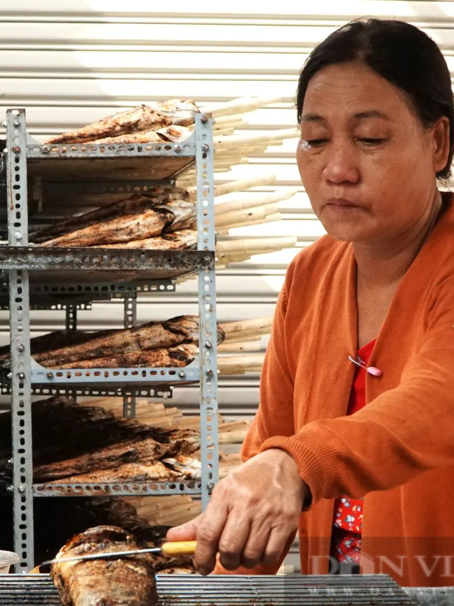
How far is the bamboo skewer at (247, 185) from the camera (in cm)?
532.8
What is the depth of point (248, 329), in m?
5.469
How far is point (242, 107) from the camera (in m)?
4.848
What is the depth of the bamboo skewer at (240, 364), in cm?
549.2
